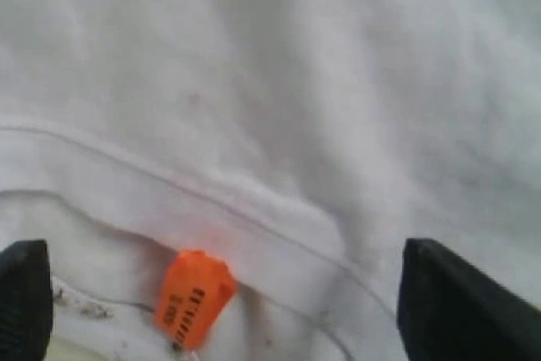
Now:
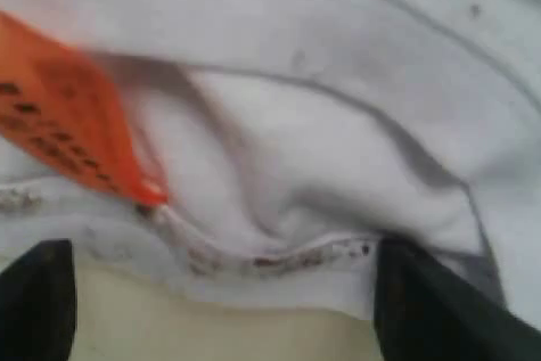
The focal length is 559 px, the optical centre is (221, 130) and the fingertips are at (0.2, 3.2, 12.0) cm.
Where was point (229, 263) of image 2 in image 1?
out of view
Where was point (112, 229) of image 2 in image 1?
[143, 348]
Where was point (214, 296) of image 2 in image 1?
out of view
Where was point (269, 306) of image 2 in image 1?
out of view
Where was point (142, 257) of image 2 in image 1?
out of view
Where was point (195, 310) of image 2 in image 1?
out of view
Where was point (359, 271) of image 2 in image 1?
out of view
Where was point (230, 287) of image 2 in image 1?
out of view
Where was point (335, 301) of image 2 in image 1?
out of view
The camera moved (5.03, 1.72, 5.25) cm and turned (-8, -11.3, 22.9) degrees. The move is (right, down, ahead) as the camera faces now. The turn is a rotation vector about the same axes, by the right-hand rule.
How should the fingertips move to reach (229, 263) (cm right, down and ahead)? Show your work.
Same point in image 1: out of view, so can't triangulate
Depth ≈ 10.0 cm
Right of the camera = (x − centre x) × depth ÷ focal length = (229 − 221) × 10.0 ÷ 559 = 0.1 cm
Down from the camera = (y − centre y) × depth ÷ focal length = (263 − 130) × 10.0 ÷ 559 = 2.4 cm
From the fingertips = (right, down, depth) − fingertips = (0.1, 2.4, 10.0) − (0.2, 3.2, 12.0) = (-0.1, -0.8, -2.0) cm
If I closed now, would that point be between the fingertips? maybe
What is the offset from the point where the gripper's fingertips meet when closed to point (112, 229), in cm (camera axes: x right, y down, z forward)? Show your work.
Same point in image 1: (143, 348)
Lens distortion: small
Without the rotation = (143, 348) rotated by (8, 11.3, -22.9) degrees = (324, 256)
Shift in x = 324 − 112 = 212 px
Pixels from centre = 324 − 221 = 103 px
Depth = (focal length × move right − pixels from centre × move ahead) ÷ shift = (559 × 5.03 − 103 × 5.25) ÷ 212 = (2811.77 − 540.75) ÷ 212 = 2271.02 ÷ 212 = 10.7 cm
Right of the camera = (x − centre x) × depth ÷ focal length = (112 − 221) × 10.7 ÷ 559 = -2.1 cm
Down from the camera = (y − centre y) × depth ÷ focal length = (229 − 130) × 10.7 ÷ 559 = 1.9 cm
From the fingertips = (right, down, depth) − fingertips = (-2.1, 1.9, 10.7) − (0.2, 3.2, 12.0) = (-2.3, -1.3, -1.3) cm
If I closed now, would that point be between the fingertips? maybe
